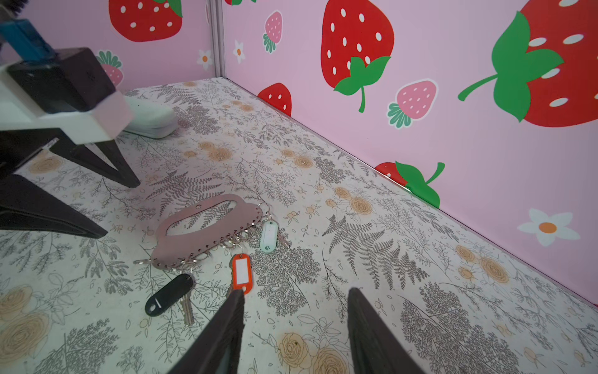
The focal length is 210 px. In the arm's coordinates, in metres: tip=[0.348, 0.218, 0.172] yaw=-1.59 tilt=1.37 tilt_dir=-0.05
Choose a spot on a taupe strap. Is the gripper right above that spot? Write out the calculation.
Taupe strap: at (177, 247)
Where the gripper would land: below the picture
Gap right in the picture ≈ -0.124 m
Gap up in the picture ≈ 0.123 m
Picture right, in the arm's axes = (cos(yaw), sin(yaw)) = (cos(-1.59), sin(-1.59)) = (-0.019, -1.000)
Picture up, in the arm's axes = (-sin(yaw), cos(yaw)) = (1.000, -0.019)
Move = gap right × picture right + gap up × picture up = -0.124 × (-0.019, -1.000) + 0.123 × (1.000, -0.019) = (0.125, 0.122) m
Goal = tip + move = (0.348, 0.218) + (0.125, 0.122) = (0.473, 0.340) m
Length of the move = √(0.125² + 0.122²) = 0.175 m
Lined up (within 0.02 m)? 0.175 ≥ 0.02, so no
